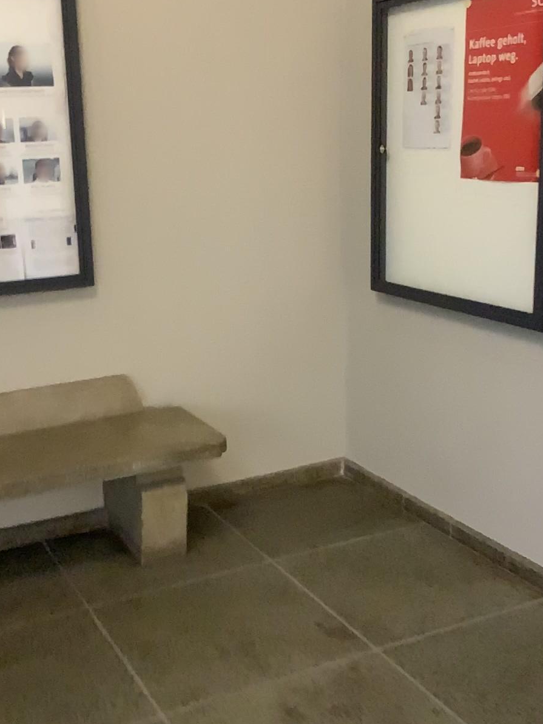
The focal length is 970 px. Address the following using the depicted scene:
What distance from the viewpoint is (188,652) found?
9.64ft

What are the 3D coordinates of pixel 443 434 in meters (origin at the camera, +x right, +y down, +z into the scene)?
(0.65, 0.27, 3.72)

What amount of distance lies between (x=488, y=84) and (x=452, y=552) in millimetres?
1637

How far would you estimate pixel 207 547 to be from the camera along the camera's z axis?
3650mm

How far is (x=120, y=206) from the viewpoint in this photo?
3.68 meters

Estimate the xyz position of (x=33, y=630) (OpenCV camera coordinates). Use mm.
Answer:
(-752, 847, 3076)

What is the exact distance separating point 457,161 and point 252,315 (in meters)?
1.09

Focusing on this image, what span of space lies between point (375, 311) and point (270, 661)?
5.32 feet

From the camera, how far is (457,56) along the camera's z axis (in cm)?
333

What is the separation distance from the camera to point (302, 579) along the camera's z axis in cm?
339

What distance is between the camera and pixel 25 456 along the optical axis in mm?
3346

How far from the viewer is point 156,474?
11.3 ft

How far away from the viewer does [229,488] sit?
4.12 m

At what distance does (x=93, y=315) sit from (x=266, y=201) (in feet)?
2.80

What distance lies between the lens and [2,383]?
142 inches

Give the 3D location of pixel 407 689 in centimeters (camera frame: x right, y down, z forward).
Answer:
(37, 90, 273)
